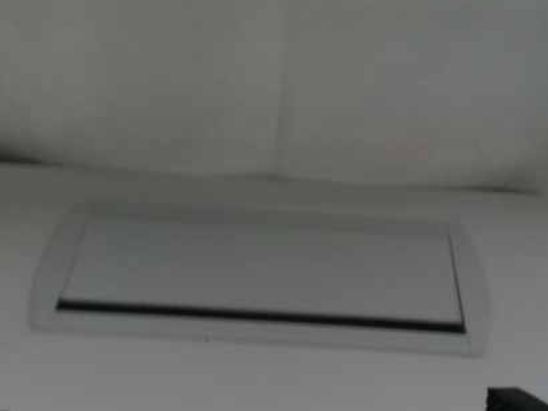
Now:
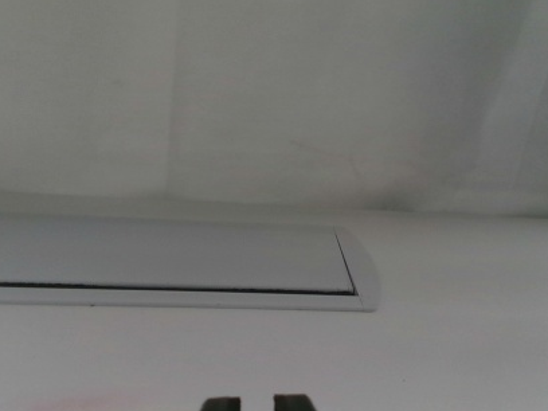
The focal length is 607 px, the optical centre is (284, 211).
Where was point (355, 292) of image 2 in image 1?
[463, 327]
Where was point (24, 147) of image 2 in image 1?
[134, 135]
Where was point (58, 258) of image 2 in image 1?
[173, 274]
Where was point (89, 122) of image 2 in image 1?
[195, 116]
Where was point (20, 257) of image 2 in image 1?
[139, 271]
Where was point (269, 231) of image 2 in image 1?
[378, 233]
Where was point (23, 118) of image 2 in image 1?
[130, 112]
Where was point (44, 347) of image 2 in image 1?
[167, 393]
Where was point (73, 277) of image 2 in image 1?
[188, 301]
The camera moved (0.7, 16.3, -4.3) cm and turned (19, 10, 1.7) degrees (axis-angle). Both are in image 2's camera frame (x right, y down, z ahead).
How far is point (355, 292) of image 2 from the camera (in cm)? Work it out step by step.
Match in image 1: (463, 327)
Lens distortion: small
With the camera's turn undone = (463, 327) rotated by (-19, -10, -1.7) degrees = (373, 545)
Disparity in y = 545 − 292 = 253 px
Pixels from centre = 545 − 211 = 334 px
Depth = (focal length × move down − pixels from centre × move ahead) ÷ disparity = (607 × 16.3 − 334 × (-4.3)) ÷ 253 = (9894.1 − (-1436.2)) ÷ 253 = 11330.3 ÷ 253 = 44.8 cm
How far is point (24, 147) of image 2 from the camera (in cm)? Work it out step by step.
Match in image 1: (134, 135)
Lens distortion: small
With the camera's turn undone = (134, 135) rotated by (-19, -10, -1.7) degrees = (12, 347)
Disparity in y = 347 − 147 = 200 px
Pixels from centre = 347 − 211 = 136 px
Depth = (focal length × move down − pixels from centre × move ahead) ÷ disparity = (607 × 16.3 − 136 × (-4.3)) ÷ 200 = (9894.1 − (-584.8)) ÷ 200 = 10478.9 ÷ 200 = 52.4 cm
